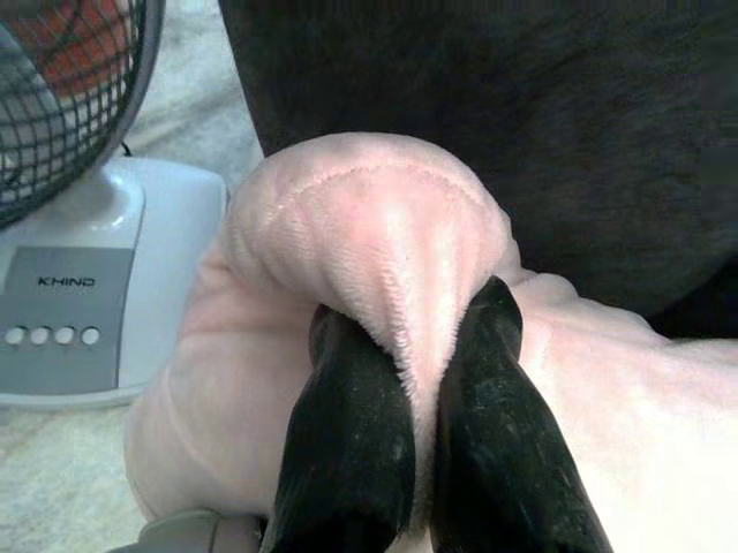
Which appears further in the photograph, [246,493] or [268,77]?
[268,77]

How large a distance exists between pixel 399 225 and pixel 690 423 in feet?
0.298

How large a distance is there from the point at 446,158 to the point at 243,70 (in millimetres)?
102

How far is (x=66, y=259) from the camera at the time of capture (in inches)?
15.32

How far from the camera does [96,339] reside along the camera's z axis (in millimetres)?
356

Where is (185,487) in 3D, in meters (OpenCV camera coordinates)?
(-0.052, 0.060, 0.129)

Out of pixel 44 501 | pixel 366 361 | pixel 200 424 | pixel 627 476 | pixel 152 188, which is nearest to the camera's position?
pixel 366 361

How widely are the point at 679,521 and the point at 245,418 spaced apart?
3.93 inches

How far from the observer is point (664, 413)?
0.355ft

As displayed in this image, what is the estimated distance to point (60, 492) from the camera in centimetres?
35.0

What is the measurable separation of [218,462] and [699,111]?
15.8cm

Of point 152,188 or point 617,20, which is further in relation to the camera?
point 152,188

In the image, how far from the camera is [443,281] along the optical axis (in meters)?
0.066

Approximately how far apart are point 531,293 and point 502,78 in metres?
0.061

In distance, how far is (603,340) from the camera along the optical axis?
125 millimetres

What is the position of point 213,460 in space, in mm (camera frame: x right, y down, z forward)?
(-42, 50, 123)

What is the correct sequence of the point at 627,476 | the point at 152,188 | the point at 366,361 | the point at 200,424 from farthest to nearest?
the point at 152,188
the point at 200,424
the point at 627,476
the point at 366,361

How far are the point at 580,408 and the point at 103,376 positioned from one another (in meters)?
0.350

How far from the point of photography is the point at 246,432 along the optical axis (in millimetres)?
118

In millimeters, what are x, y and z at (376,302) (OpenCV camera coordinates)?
(1, 4, 63)

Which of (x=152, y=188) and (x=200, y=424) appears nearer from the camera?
(x=200, y=424)

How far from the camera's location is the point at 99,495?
0.352 metres

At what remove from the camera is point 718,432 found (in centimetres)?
10.7
